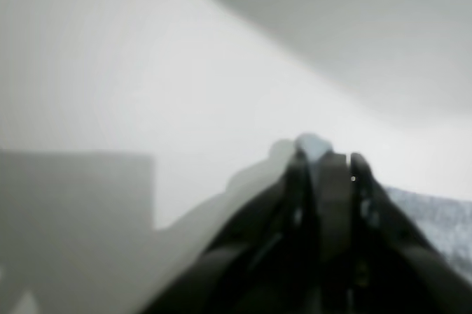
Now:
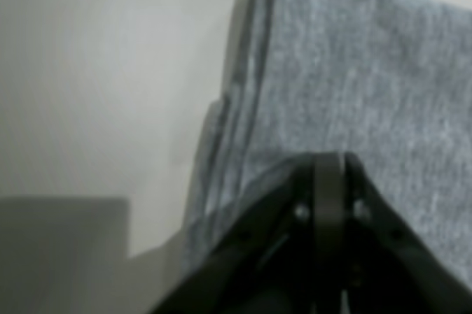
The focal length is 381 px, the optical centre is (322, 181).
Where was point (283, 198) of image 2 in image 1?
on the gripper
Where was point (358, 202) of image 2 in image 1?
on the gripper
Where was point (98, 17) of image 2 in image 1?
out of view
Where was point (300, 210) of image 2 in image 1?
on the gripper
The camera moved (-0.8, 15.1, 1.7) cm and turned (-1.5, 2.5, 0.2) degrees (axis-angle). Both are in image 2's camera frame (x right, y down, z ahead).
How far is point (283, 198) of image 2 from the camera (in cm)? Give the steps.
Same point in image 1: it moves with the camera, so can't triangulate
Estimated depth: about 9.7 cm
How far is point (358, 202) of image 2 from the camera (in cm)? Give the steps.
Same point in image 1: it moves with the camera, so can't triangulate
Estimated depth: about 9.6 cm
